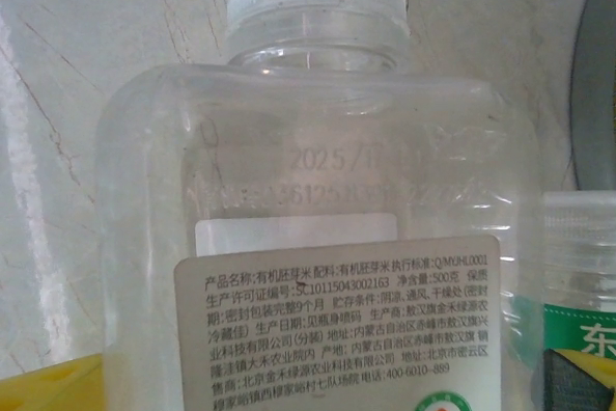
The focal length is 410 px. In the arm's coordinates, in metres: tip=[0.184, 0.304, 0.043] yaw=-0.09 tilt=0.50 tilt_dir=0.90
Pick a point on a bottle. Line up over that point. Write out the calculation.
Bottle: pixel (605, 235)
Spot straight below the gripper: (333, 374)
Offset right in the image ≈ 0.063 m
Offset up in the image ≈ 0.031 m
Image right, in the arm's axes = (cos(yaw), sin(yaw)) = (cos(-0.09), sin(-0.09)) = (0.996, -0.090)
Image up, in the arm's axes = (-sin(yaw), cos(yaw)) = (0.090, 0.996)
Move = offset right × image right + offset up × image up = 0.063 × (0.996, -0.090) + 0.031 × (0.090, 0.996) = (0.066, 0.025) m
Goal = tip + move = (0.184, 0.304) + (0.066, 0.025) = (0.250, 0.329) m
Distance to move = √(0.066² + 0.025²) = 0.071 m
Lined up already (within 0.02 m)? 0.071 ≥ 0.02, so no
